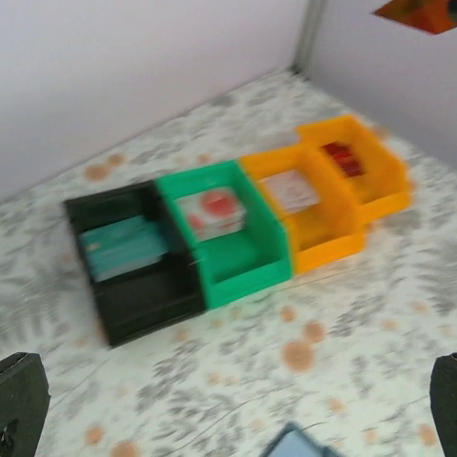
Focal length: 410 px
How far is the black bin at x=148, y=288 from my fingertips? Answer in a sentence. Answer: From the end effector fingertips to the black bin at x=148, y=288 it is 0.449 m.
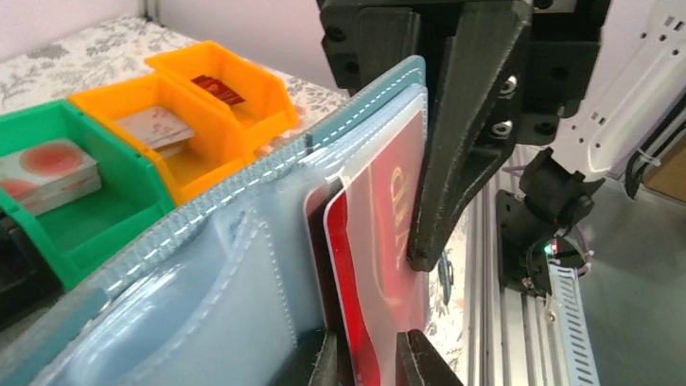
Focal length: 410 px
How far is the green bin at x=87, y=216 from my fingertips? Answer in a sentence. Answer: From the end effector fingertips to the green bin at x=87, y=216 it is 0.447 m.
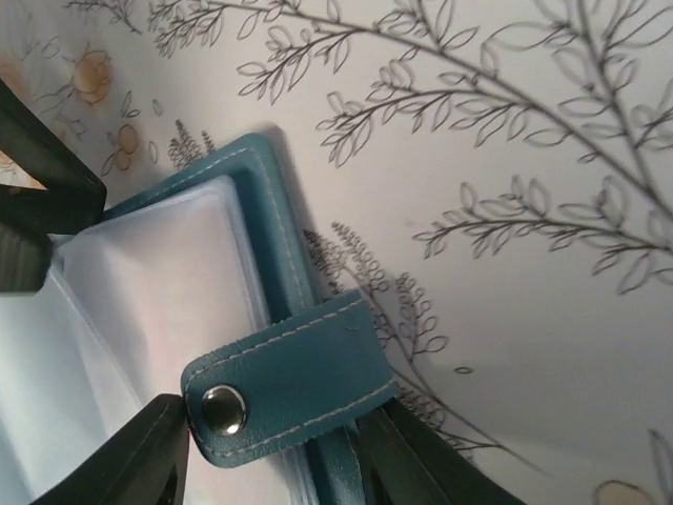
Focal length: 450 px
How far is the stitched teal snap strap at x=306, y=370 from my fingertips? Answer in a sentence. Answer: From the end effector fingertips to the stitched teal snap strap at x=306, y=370 it is 0.018 m.
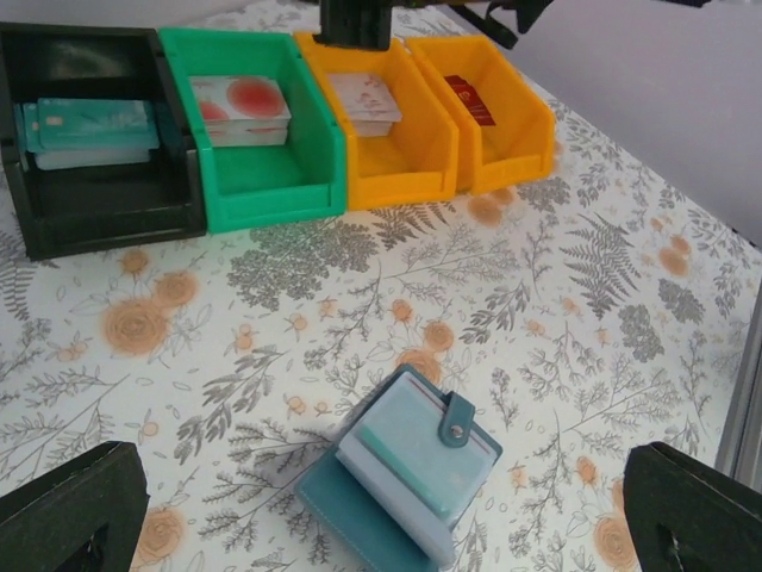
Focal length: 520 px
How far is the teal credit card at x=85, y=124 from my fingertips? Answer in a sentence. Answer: From the end effector fingertips to the teal credit card at x=85, y=124 it is 0.441 m.
